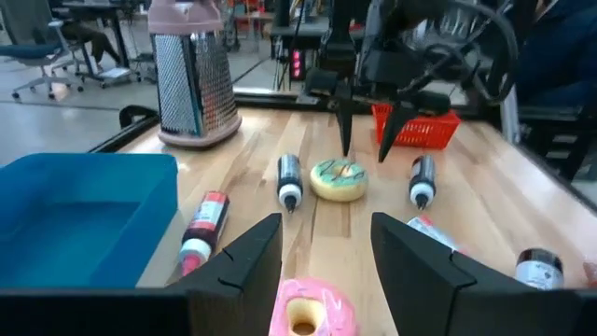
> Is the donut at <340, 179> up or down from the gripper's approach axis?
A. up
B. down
B.
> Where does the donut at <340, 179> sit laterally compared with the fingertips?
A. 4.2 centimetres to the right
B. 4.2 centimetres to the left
A.
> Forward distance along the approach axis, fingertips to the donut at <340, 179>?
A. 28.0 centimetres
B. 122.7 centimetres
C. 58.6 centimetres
A.
